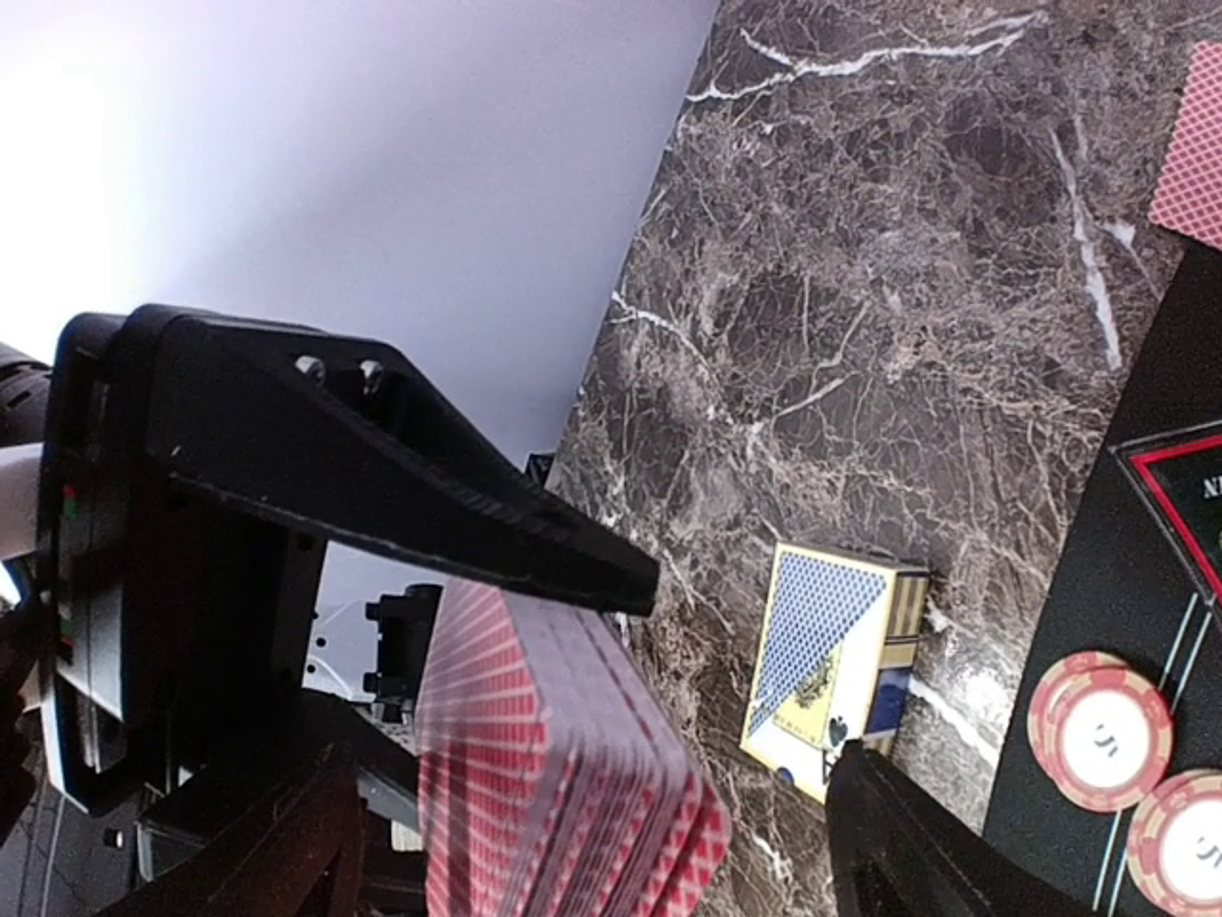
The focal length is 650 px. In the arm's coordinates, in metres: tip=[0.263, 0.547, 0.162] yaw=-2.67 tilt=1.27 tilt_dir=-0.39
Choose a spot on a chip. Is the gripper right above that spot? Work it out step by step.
Chip: pixel (1114, 734)
Going straight down, the gripper lands at: (596, 791)
Gap right in the picture ≈ 0.026 m
Gap up in the picture ≈ -0.009 m (as if seen from straight overhead; perspective puts the point's pixel above the landing spot)
Picture right, in the arm's axes = (cos(yaw), sin(yaw)) = (cos(-2.67), sin(-2.67)) = (-0.891, -0.454)
Picture up, in the arm's axes = (-sin(yaw), cos(yaw)) = (0.454, -0.891)
Move = gap right × picture right + gap up × picture up = 0.026 × (-0.891, -0.454) + (-0.009) × (0.454, -0.891) = (-0.027, -0.004) m
Target = tip + move = (0.263, 0.547) + (-0.027, -0.004) = (0.236, 0.543) m
Length of the move = √((-0.027)² + (-0.004)²) = 0.027 m
Lined up (within 0.02 m)? 0.027 ≥ 0.02, so no
